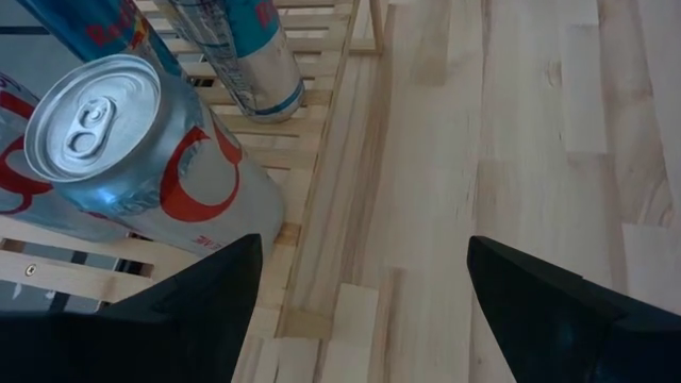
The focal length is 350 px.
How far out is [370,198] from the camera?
15.85 inches

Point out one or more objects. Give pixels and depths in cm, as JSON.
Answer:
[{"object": "red-and-silver can", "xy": [128, 161], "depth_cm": 11.5}]

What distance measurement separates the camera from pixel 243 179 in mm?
163

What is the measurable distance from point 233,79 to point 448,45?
357mm

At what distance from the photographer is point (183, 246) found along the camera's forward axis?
164 millimetres

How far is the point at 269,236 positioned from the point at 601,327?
6.70 inches

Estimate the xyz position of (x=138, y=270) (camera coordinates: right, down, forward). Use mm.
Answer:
(-138, 51, 231)

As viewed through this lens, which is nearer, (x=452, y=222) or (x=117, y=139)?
(x=117, y=139)

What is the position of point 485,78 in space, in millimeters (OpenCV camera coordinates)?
(183, -150, 439)

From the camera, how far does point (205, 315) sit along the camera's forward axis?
0.068 m

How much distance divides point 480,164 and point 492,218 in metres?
0.066

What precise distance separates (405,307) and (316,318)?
0.093 m

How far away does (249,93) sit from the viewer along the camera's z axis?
0.227m

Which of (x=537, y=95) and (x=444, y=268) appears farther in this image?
(x=537, y=95)

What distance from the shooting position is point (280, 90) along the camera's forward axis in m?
0.233

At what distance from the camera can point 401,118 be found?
0.437m

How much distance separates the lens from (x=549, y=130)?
1.301ft

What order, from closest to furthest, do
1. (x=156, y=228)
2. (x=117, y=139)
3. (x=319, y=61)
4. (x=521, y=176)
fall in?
1. (x=117, y=139)
2. (x=156, y=228)
3. (x=319, y=61)
4. (x=521, y=176)
